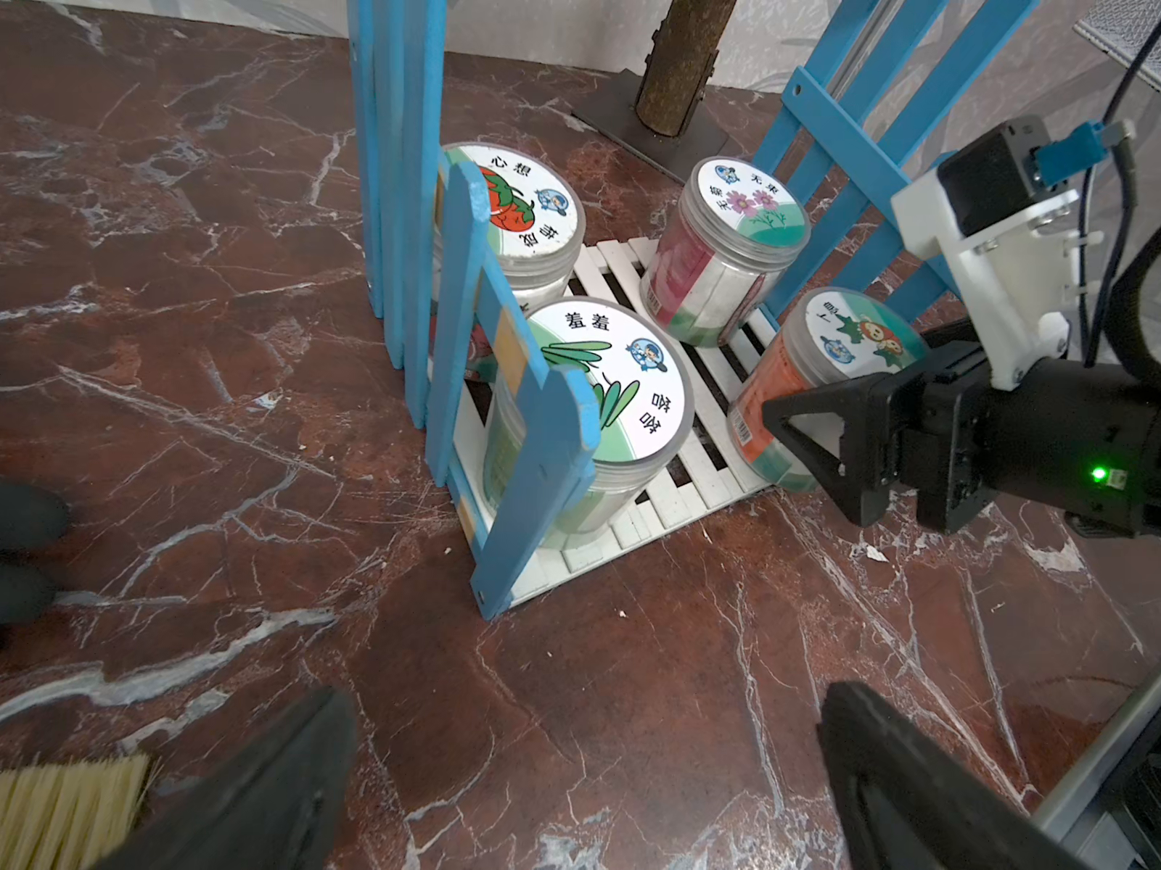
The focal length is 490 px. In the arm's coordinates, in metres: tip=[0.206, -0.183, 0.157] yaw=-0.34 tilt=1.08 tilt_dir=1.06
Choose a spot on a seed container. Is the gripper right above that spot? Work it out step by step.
Seed container: pixel (866, 338)
Where the gripper would land: (480, 747)
Error right in the image ≈ 0.171 m
Error up in the image ≈ 0.175 m
Image right, in the arm's axes = (cos(yaw), sin(yaw)) = (cos(-0.34), sin(-0.34)) = (0.943, -0.333)
Image up, in the arm's axes = (-sin(yaw), cos(yaw)) = (0.333, 0.943)
Move = error right × image right + error up × image up = 0.171 × (0.943, -0.333) + 0.175 × (0.333, 0.943) = (0.220, 0.108) m
Target = tip + move = (0.206, -0.183) + (0.220, 0.108) = (0.426, -0.075) m
Length of the move = √(0.220² + 0.108²) = 0.245 m
Lined up (within 0.02 m)? 0.245 ≥ 0.02, so no
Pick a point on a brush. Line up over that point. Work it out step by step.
Brush: pixel (21, 813)
Where the gripper would land: (480, 747)
Error right in the image ≈ -0.150 m
Error up in the image ≈ -0.020 m
Image right, in the arm's axes = (cos(yaw), sin(yaw)) = (cos(-0.34), sin(-0.34)) = (0.943, -0.333)
Image up, in the arm's axes = (-sin(yaw), cos(yaw)) = (0.333, 0.943)
Move = error right × image right + error up × image up = -0.150 × (0.943, -0.333) + (-0.020) × (0.333, 0.943) = (-0.148, 0.031) m
Target = tip + move = (0.206, -0.183) + (-0.148, 0.031) = (0.058, -0.152) m
Length of the move = √((-0.148)² + 0.031²) = 0.151 m
Already lined up (within 0.02 m)? 0.151 ≥ 0.02, so no
